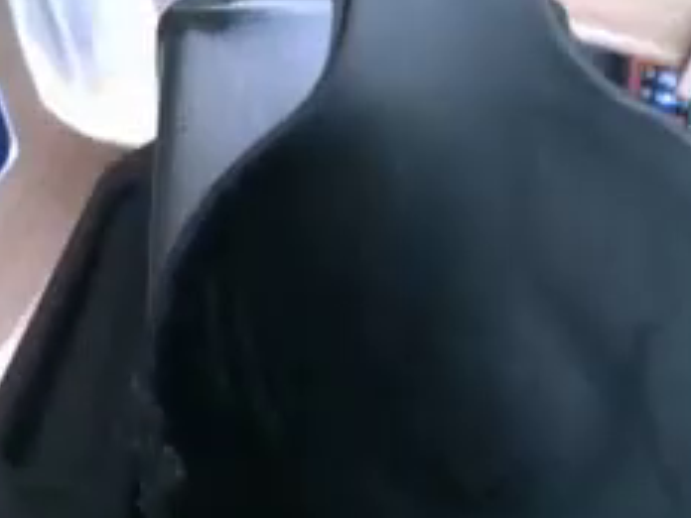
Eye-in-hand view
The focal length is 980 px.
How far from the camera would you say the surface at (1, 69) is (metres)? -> Maybe 0.51m.
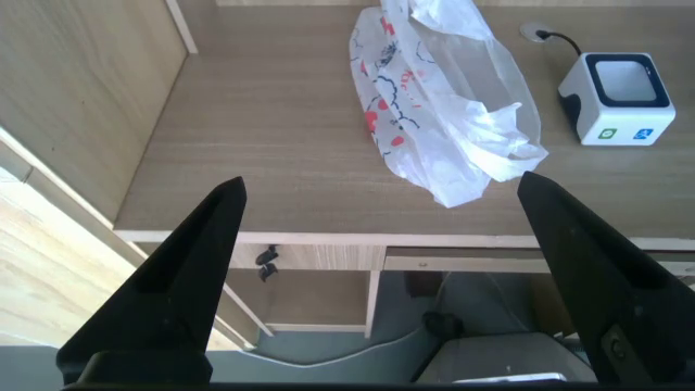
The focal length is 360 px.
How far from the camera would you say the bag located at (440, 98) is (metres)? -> Maybe 0.35m.
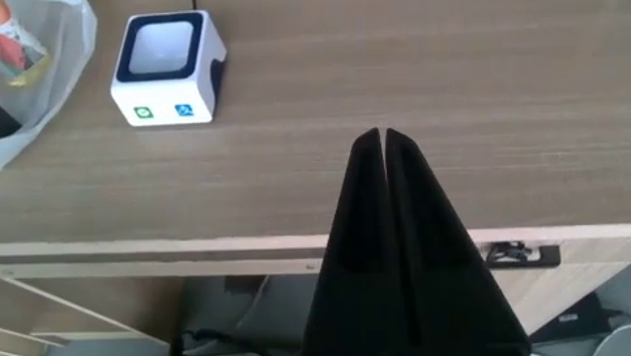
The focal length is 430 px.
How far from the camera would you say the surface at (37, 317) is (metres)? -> Maybe 1.04m.
